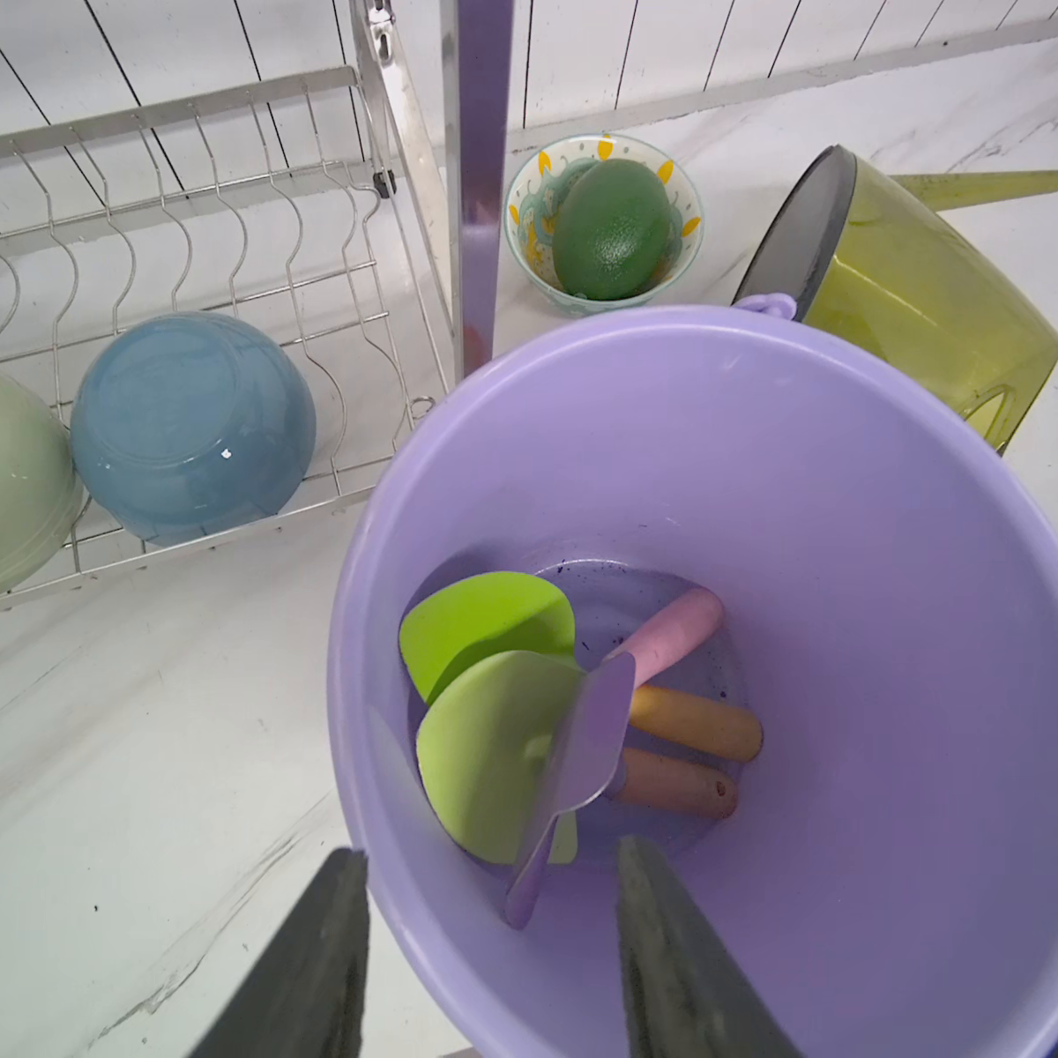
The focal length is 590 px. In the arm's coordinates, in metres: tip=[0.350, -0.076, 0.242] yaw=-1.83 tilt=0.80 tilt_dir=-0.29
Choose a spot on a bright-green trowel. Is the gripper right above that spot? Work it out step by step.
Bright-green trowel: at (483, 622)
Spot straight below the gripper: (458, 788)
Offset right in the image ≈ 0.008 m
Offset up in the image ≈ 0.059 m
Image right, in the arm's axes = (cos(yaw), sin(yaw)) = (cos(-1.83), sin(-1.83)) = (-0.256, -0.967)
Image up, in the arm's axes = (-sin(yaw), cos(yaw)) = (0.967, -0.256)
Move = offset right · image right + offset up · image up = 0.008 · (-0.256, -0.967) + 0.059 · (0.967, -0.256) = (0.055, -0.023) m
New position = tip + move = (0.350, -0.076) + (0.055, -0.023) = (0.405, -0.099) m
Distance to move = √(0.055² + (-0.023)²) = 0.060 m
Lined up (within 0.02 m)? 0.060 ≥ 0.02, so no
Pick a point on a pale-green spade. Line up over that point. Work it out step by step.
Pale-green spade: at (488, 750)
Spot straight below the gripper: (458, 788)
Offset right in the image ≈ 0.010 m
Offset up in the image ≈ 0.017 m
Image right, in the arm's axes = (cos(yaw), sin(yaw)) = (cos(-1.83), sin(-1.83)) = (-0.256, -0.967)
Image up, in the arm's axes = (-sin(yaw), cos(yaw)) = (0.967, -0.256)
Move = offset right · image right + offset up · image up = 0.010 · (-0.256, -0.967) + 0.017 · (0.967, -0.256) = (0.014, -0.014) m
New position = tip + move = (0.350, -0.076) + (0.014, -0.014) = (0.364, -0.090) m
Distance to move = √(0.014² + (-0.014)²) = 0.01980 m
Lined up to begin with (within 0.02 m)? 0.01980 < 0.02, so yes
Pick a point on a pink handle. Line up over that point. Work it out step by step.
Pink handle: at (675, 627)
Spot straight below the gripper: (458, 788)
Offset right in the image ≈ 0.104 m
Offset up in the image ≈ 0.069 m
Image right, in the arm's axes = (cos(yaw), sin(yaw)) = (cos(-1.83), sin(-1.83)) = (-0.256, -0.967)
Image up, in the arm's axes = (-sin(yaw), cos(yaw)) = (0.967, -0.256)
Move = offset right · image right + offset up · image up = 0.104 · (-0.256, -0.967) + 0.069 · (0.967, -0.256) = (0.040, -0.118) m
New position = tip + move = (0.350, -0.076) + (0.040, -0.118) = (0.390, -0.194) m
Distance to move = √(0.040² + (-0.118)²) = 0.125 m
Lined up to begin with (within 0.02 m)? 0.125 ≥ 0.02, so no
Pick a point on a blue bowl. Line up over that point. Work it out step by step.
Blue bowl: at (190, 430)
Spot straight below the gripper: (458, 788)
Offset right in the image ≈ -0.119 m
Offset up in the image ≈ 0.142 m
Image right, in the arm's axes = (cos(yaw), sin(yaw)) = (cos(-1.83), sin(-1.83)) = (-0.256, -0.967)
Image up, in the arm's axes = (-sin(yaw), cos(yaw)) = (0.967, -0.256)
Move = offset right · image right + offset up · image up = -0.119 · (-0.256, -0.967) + 0.142 · (0.967, -0.256) = (0.168, 0.079) m
New position = tip + move = (0.350, -0.076) + (0.168, 0.079) = (0.518, 0.003) m
Distance to move = √(0.168² + 0.079²) = 0.186 m
Lined up to begin with (within 0.02 m)? 0.186 ≥ 0.02, so no
